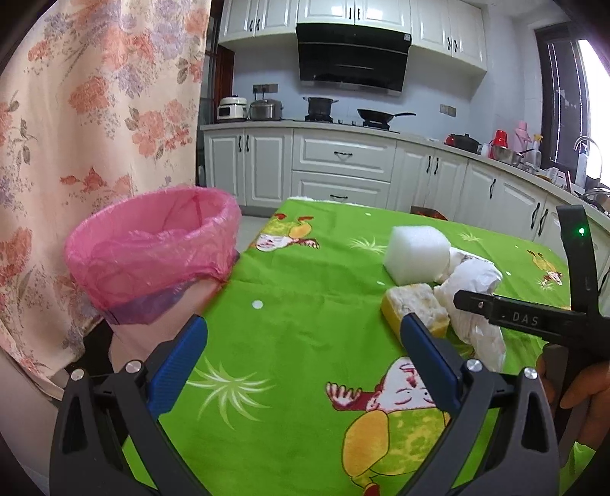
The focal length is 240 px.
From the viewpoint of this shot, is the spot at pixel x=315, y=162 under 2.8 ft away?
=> No
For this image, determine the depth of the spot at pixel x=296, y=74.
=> 5.7 ft
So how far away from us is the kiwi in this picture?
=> Kiwi not visible
